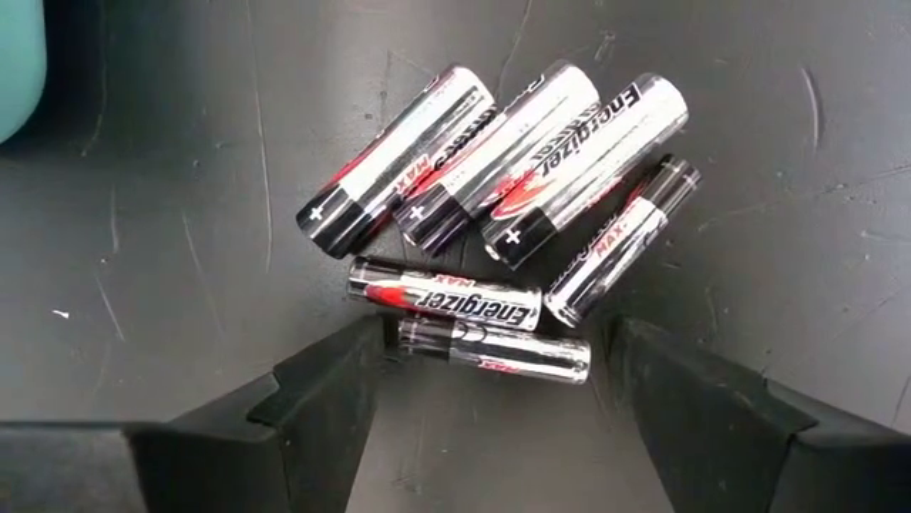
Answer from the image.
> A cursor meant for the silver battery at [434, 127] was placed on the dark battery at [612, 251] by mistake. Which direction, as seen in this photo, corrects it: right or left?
Left.
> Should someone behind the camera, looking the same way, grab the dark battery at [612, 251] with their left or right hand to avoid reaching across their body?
Right.
